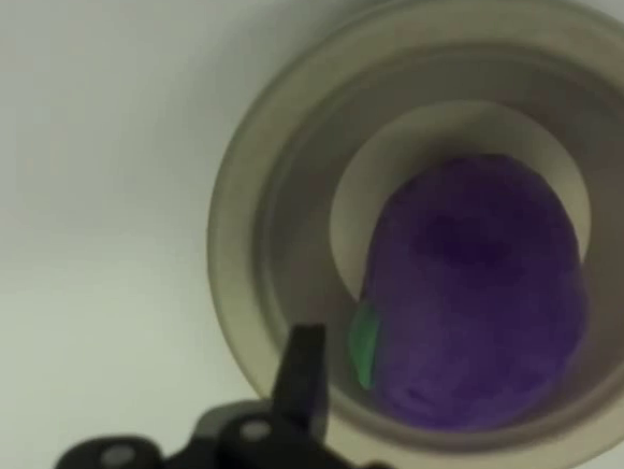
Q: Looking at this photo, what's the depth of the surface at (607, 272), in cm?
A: 25.2 cm
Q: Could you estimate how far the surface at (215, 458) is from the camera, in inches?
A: 4.5 in
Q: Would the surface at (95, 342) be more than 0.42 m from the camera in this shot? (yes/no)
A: no
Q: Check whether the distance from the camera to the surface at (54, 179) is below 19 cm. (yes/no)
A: no
